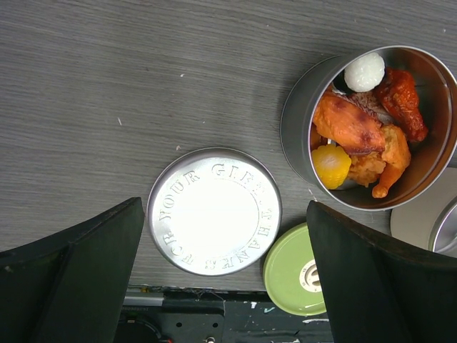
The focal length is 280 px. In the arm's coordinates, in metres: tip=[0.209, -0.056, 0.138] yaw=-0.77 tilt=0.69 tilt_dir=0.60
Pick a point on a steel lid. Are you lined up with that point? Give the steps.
Steel lid: at (213, 214)
Spot straight below the gripper: (205, 166)
Offset right in the image ~ 0.007 m
Offset up in the image ~ -0.049 m
Image right, in the arm's axes = (cos(yaw), sin(yaw)) = (cos(-0.77), sin(-0.77)) = (0.718, -0.696)
Image up, in the arm's axes = (-sin(yaw), cos(yaw)) = (0.696, 0.718)
Move = offset right * image right + offset up * image up = 0.007 * (0.718, -0.696) + (-0.049) * (0.696, 0.718) = (-0.029, -0.040) m
Goal = tip + move = (0.209, -0.056) + (-0.029, -0.040) = (0.180, -0.096) m
Distance to move = sqrt((-0.029)**2 + (-0.040)**2) = 0.049 m
Lined up (within 0.02 m)? 0.049 >= 0.02, so no
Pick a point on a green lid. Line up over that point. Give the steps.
Green lid: at (290, 278)
Spot straight below the gripper: (205, 166)
Offset right in the image ~ 0.093 m
Offset up in the image ~ -0.128 m
Image right, in the arm's axes = (cos(yaw), sin(yaw)) = (cos(-0.77), sin(-0.77)) = (0.718, -0.696)
Image up, in the arm's axes = (-sin(yaw), cos(yaw)) = (0.696, 0.718)
Move = offset right * image right + offset up * image up = 0.093 * (0.718, -0.696) + (-0.128) * (0.696, 0.718) = (-0.022, -0.157) m
Goal = tip + move = (0.209, -0.056) + (-0.022, -0.157) = (0.187, -0.213) m
Distance to move = sqrt((-0.022)**2 + (-0.157)**2) = 0.159 m
Lined up before the move (within 0.02 m)? 0.159 >= 0.02, so no
